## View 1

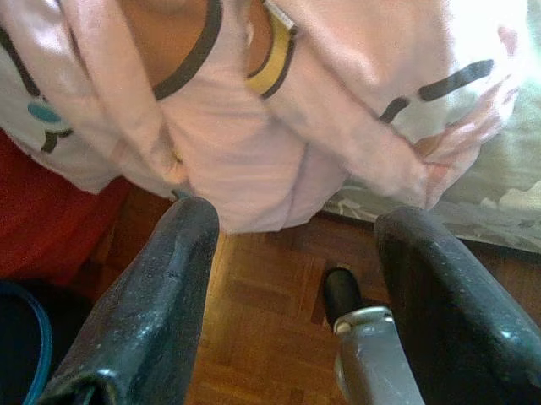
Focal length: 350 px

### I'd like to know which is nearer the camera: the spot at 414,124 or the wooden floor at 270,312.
spot at 414,124

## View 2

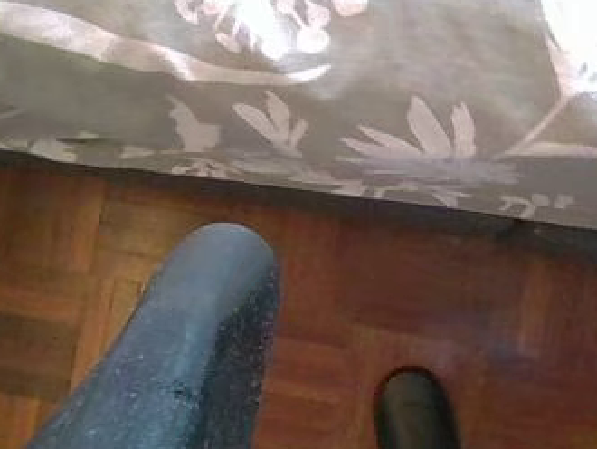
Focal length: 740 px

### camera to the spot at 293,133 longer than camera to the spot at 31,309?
Nope

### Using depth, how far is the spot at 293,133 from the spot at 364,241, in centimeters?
38.5

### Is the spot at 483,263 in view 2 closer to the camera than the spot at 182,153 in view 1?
Nope

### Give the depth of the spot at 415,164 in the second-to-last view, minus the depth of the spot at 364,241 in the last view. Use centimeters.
-44.1

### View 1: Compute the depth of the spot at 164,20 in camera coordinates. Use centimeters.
19.2

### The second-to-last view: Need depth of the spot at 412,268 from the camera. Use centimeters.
7.8

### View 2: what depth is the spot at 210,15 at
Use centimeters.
28.0

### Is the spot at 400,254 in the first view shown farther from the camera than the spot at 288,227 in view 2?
Nope

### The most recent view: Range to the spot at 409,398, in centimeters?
65.2

